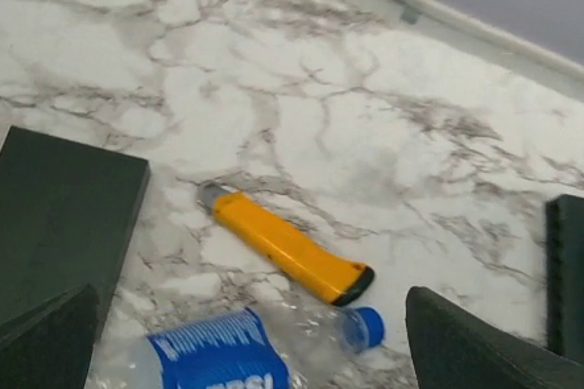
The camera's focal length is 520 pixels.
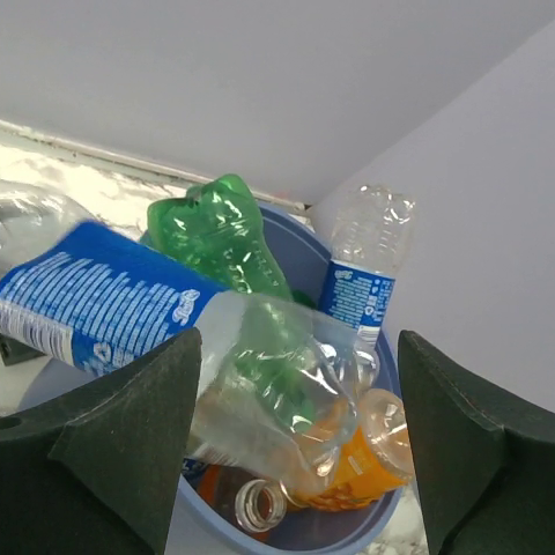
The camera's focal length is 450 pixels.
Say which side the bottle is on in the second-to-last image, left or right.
left
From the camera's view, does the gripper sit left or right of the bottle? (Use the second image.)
left
